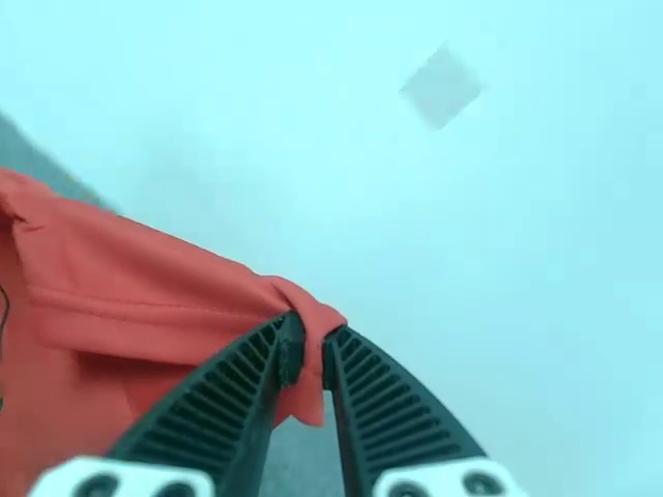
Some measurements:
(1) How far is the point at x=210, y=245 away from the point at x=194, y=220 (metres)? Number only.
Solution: 0.038
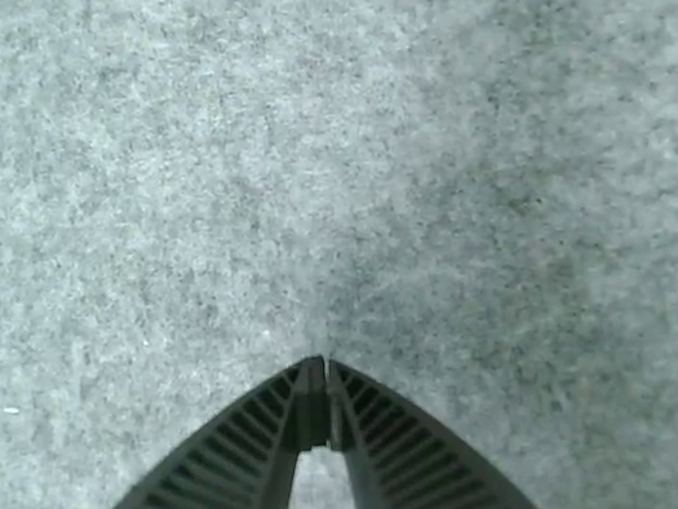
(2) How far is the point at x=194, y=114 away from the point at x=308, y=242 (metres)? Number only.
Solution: 0.048
